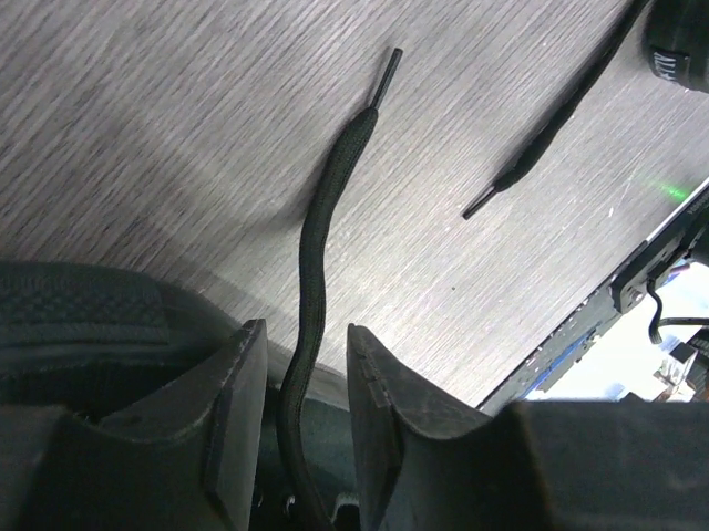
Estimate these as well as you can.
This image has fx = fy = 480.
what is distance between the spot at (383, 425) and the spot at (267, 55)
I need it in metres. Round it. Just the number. 0.10
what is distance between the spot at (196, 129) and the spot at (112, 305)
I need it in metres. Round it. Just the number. 0.05
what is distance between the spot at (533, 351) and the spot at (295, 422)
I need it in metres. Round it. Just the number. 0.31
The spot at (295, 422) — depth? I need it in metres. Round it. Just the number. 0.16
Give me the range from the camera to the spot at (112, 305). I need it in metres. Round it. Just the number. 0.11
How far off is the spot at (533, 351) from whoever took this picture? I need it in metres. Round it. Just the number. 0.42
